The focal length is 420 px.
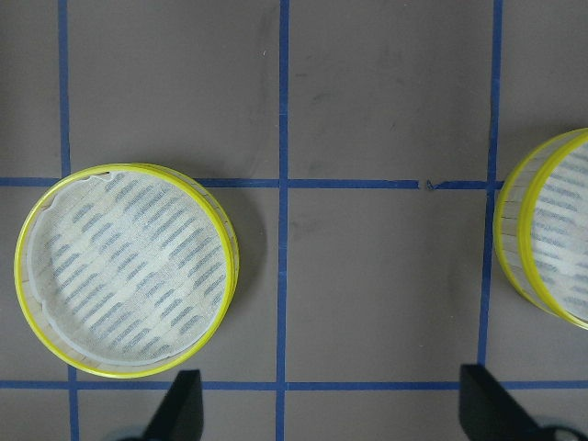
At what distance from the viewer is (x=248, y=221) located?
1.594 ft

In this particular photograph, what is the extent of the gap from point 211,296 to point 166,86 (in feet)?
0.778

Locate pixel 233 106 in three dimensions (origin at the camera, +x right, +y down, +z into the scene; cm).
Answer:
(-7.3, -12.5, 47.4)

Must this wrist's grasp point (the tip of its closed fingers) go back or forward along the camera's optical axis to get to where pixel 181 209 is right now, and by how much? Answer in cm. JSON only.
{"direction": "forward", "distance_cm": 29.6}

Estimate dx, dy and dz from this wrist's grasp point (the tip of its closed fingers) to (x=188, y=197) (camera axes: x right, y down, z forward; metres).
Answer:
(-0.129, -0.081, 0.295)

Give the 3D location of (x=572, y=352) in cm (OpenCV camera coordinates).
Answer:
(32.9, 16.2, 50.7)

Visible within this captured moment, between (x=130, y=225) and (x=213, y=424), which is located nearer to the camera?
(x=130, y=225)

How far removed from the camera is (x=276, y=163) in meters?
0.481

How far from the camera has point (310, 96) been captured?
47.4 cm

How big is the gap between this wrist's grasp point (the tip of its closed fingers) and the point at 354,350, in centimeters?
36.0

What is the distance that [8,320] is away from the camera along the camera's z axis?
1.612 feet

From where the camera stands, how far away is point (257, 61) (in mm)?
470

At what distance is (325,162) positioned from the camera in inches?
18.96

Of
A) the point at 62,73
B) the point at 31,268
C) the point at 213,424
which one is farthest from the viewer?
the point at 213,424

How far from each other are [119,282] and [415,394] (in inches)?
14.44

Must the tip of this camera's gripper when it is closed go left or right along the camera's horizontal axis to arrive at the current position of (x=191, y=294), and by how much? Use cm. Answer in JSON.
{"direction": "left", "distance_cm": 12.9}

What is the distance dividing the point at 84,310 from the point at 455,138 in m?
0.455

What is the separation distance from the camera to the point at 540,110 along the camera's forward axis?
0.480 meters

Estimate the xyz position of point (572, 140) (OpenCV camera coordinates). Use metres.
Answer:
(0.276, -0.079, 0.427)

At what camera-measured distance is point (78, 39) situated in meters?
0.465

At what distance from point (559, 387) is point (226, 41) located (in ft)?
1.850

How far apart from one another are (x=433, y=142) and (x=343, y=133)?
103mm

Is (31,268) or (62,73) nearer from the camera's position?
(31,268)

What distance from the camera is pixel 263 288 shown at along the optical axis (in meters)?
0.493

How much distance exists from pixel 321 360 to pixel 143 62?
395mm

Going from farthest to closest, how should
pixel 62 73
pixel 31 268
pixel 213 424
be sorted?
pixel 213 424 → pixel 62 73 → pixel 31 268

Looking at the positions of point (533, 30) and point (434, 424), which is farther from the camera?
point (434, 424)
